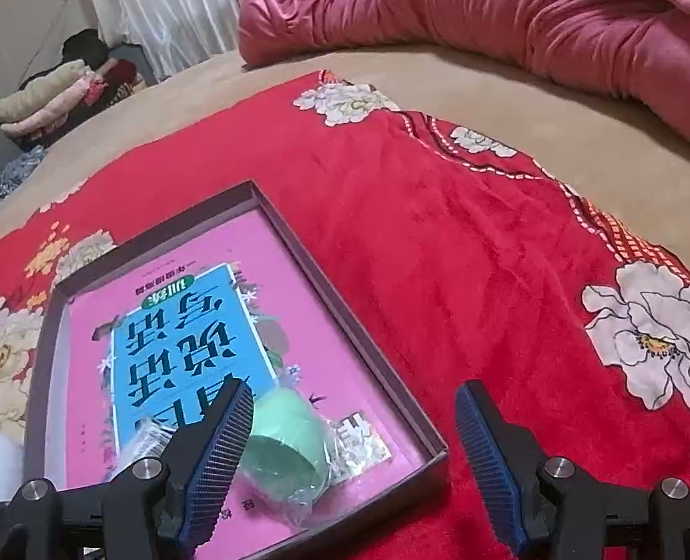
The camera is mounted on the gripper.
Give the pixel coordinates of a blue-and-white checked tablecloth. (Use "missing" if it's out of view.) missing
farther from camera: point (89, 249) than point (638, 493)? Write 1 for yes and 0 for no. 1
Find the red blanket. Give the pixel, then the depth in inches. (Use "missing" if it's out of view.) (465, 257), 10 in
